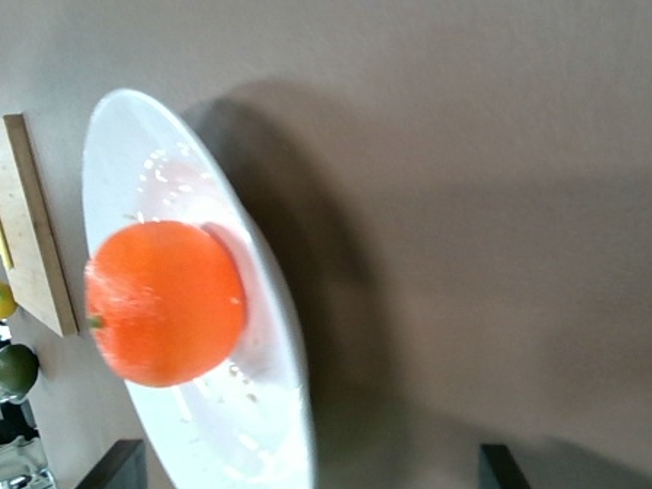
Prompt: Can you tell how far the spot at pixel x=619, y=457 is from the camera (cm)?
Response: 13.3 centimetres.

Prompt: Can you tell how far the spot at pixel x=312, y=16 is from the camera (cm)?
Response: 18.6 centimetres.

Prompt: Can you tell how far the spot at pixel x=392, y=255 is from the camera (cm)?
Response: 18.2 centimetres.

Prompt: Can you tell how far the spot at pixel x=92, y=16 is from the camera (cm)?
Response: 34.9 centimetres.

Prompt: Can you tell how far the spot at pixel x=651, y=287 is from the camera (cm)?
Response: 11.7 centimetres.

Prompt: Can you tell how far the spot at pixel x=220, y=386 is from the camera (cm)?
Response: 29.4 centimetres.

Prompt: distance from camera to the spot at pixel x=261, y=8 (cm)?
Response: 20.7 centimetres.

